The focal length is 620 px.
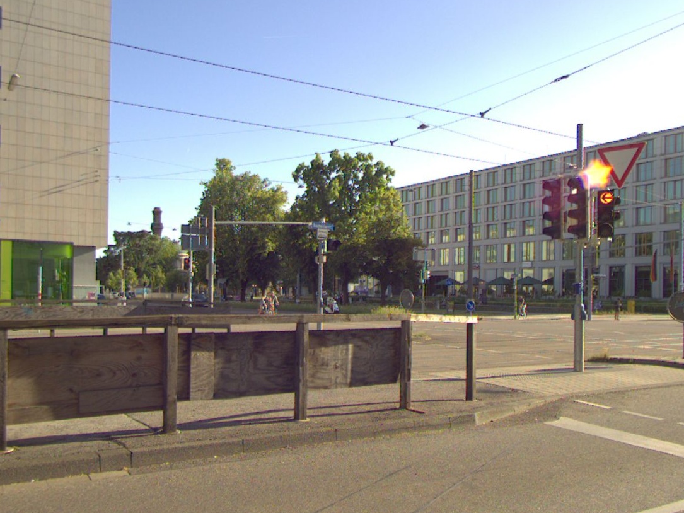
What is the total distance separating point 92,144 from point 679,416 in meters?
37.1

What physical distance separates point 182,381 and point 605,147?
8.97 meters

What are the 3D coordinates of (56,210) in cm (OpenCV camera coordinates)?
(-1735, -267, 3670)

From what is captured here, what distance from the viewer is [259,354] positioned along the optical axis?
6.21 metres

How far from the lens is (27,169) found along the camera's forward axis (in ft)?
118

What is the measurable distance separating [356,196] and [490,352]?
5272cm

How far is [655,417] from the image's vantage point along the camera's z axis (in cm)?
759

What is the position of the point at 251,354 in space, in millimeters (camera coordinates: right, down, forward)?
(-919, 951, 6185)

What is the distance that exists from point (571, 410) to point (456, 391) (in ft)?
4.65

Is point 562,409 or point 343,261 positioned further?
point 343,261

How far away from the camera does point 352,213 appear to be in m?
67.2

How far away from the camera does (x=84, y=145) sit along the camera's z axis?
124 feet

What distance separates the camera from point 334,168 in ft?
226

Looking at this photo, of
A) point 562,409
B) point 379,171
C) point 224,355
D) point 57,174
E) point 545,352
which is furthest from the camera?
point 379,171

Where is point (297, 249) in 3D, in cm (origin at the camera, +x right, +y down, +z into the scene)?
(-523, -72, 7090)

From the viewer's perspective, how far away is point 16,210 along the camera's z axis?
116 feet

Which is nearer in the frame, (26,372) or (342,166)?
(26,372)

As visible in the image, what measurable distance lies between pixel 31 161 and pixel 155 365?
1391 inches

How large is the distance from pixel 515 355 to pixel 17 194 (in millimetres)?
31797

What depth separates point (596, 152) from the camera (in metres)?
11.6

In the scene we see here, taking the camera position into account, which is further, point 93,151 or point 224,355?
point 93,151

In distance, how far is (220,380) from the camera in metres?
5.96

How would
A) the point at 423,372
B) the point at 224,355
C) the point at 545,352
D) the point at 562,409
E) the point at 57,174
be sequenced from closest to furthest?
the point at 224,355 → the point at 562,409 → the point at 423,372 → the point at 545,352 → the point at 57,174
